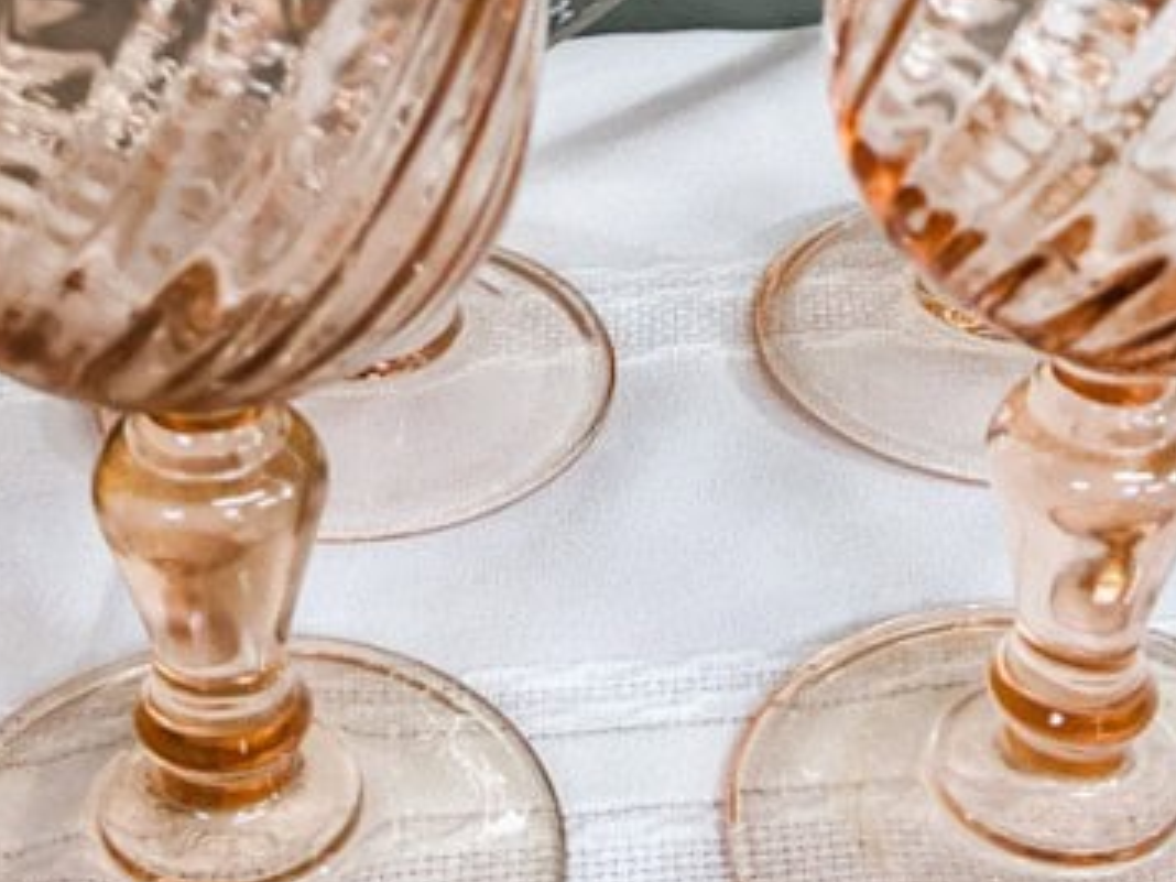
How long is the goblet stem at column 1081, row 622 please?

47 mm

which is nearer, the goblet stem at column 1081, row 622 or the pink depression glass goblet at column 183, row 87

the pink depression glass goblet

